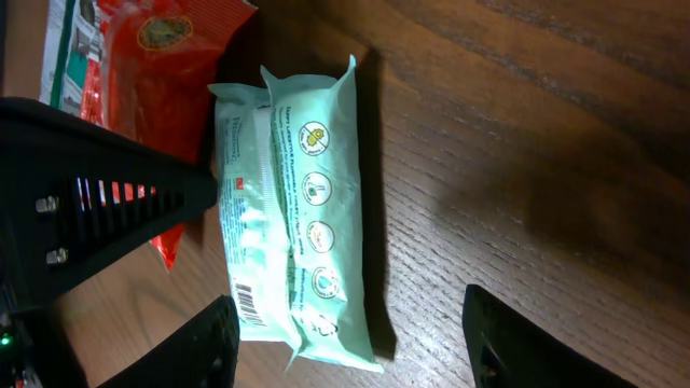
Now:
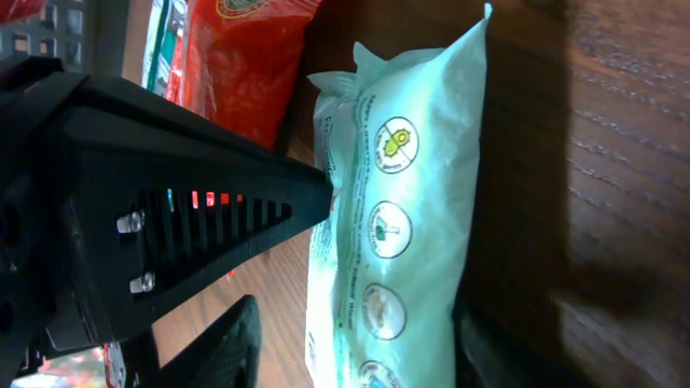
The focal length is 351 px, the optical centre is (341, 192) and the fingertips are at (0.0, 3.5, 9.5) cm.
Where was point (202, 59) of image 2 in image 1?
[128, 85]
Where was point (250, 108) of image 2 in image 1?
[177, 125]
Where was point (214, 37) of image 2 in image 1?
[139, 66]
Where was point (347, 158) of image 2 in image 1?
[262, 148]
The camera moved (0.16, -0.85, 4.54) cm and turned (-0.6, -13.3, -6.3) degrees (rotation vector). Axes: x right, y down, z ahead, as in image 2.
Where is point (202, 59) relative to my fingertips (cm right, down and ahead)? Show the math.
Match in image 1: (128, 85)
Lens distortion: small
Without the rotation = (128, 85) rotated by (0.6, 13.3, 6.3) degrees = (238, 75)
Shift in x = 238 - 202 = 36 px
Pixels from centre = 238 - 341 = -103 px
Depth = (focal length * move right - pixels from centre * move ahead) / shift = (351 * 0.16 - (-103) * 4.54) / 36 = (56.16 - (-467.62)) / 36 = 523.78 / 36 = 14.5 cm
Right of the camera = (x - centre x) * depth / focal length = (202 - 341) * 14.5 / 351 = -5.7 cm
Down from the camera = (y - centre y) * depth / focal length = (59 - 192) * 14.5 / 351 = -5.5 cm
Offset = (right, down, depth) - fingertips = (-5.7, -5.5, 14.5) - (0.0, 3.5, 9.5) = (-5.7, -9.0, 5.0) cm
Between the fingers? no
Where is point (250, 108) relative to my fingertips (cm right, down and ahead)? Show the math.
Match in image 1: (177, 125)
Lens distortion: small
Without the rotation = (177, 125) rotated by (0.6, 13.3, 6.3) degrees = (275, 114)
Shift in x = 275 - 250 = 25 px
Pixels from centre = 275 - 341 = -66 px
Depth = (focal length * move right - pixels from centre * move ahead) / shift = (351 * 0.16 - (-66) * 4.54) / 25 = (56.16 - (-299.64)) / 25 = 355.8 / 25 = 14.2 cm
Right of the camera = (x - centre x) * depth / focal length = (250 - 341) * 14.2 / 351 = -3.7 cm
Down from the camera = (y - centre y) * depth / focal length = (108 - 192) * 14.2 / 351 = -3.4 cm
Offset = (right, down, depth) - fingertips = (-3.7, -3.4, 14.2) - (0.0, 3.5, 9.5) = (-3.7, -6.9, 4.7) cm
Between the fingers? no
